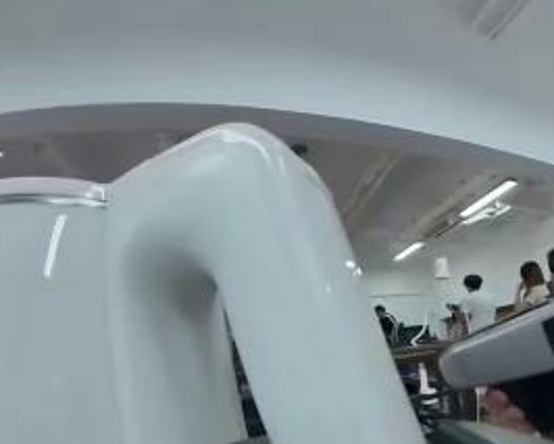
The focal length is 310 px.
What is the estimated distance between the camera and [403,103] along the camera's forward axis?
1.687 m

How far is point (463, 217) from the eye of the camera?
13.905ft

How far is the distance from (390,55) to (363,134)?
648 millimetres

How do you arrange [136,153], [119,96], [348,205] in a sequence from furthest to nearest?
1. [348,205]
2. [136,153]
3. [119,96]

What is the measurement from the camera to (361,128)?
163.1 centimetres

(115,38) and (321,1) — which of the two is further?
(321,1)

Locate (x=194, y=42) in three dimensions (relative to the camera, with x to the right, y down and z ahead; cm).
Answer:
(-47.5, -96.1, 168.3)

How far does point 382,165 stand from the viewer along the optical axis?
4.177 m

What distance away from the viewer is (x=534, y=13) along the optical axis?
6.172ft

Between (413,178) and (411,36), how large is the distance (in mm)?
2806

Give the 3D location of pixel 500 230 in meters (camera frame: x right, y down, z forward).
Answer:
(3.854, 0.036, 4.587)

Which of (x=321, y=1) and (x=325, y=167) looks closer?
(x=321, y=1)

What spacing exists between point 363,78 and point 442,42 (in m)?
0.883

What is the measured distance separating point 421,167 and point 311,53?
308.3cm

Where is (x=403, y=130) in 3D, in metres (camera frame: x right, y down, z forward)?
(0.658, -0.520, 1.613)

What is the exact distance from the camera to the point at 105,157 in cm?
434.8

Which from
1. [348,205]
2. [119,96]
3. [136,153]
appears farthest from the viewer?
[348,205]

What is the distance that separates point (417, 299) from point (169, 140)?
4867 mm

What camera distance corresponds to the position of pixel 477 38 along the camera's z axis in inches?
82.40

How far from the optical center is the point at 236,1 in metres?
1.851

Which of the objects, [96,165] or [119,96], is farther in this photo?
[96,165]

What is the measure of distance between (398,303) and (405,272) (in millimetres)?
640

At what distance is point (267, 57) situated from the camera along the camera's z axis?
1690 mm
